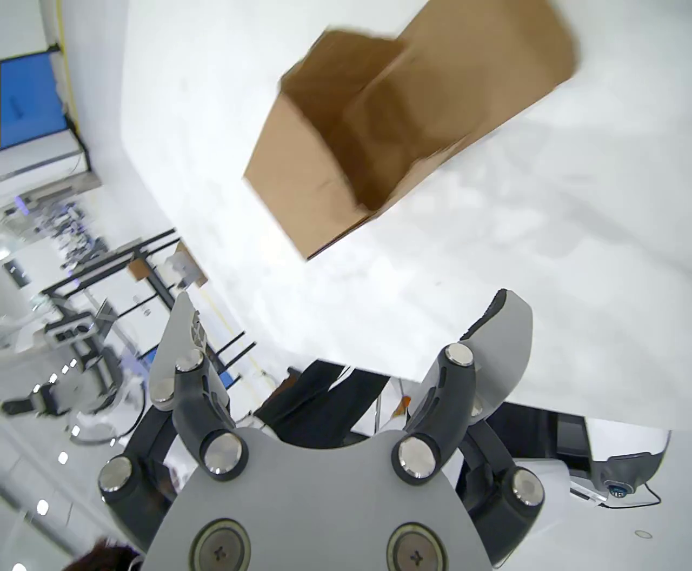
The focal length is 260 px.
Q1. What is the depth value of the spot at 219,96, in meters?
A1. The camera is 0.294 m from the spot at 219,96.

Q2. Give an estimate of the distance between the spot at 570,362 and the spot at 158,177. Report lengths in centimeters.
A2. Around 71.0 cm.

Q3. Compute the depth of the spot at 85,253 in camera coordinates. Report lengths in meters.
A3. It's about 3.613 m away.

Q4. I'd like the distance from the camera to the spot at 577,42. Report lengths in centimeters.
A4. The depth is 10.2 cm.

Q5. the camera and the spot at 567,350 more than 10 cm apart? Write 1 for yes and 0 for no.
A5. 1

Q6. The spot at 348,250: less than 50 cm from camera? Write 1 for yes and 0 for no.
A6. 1

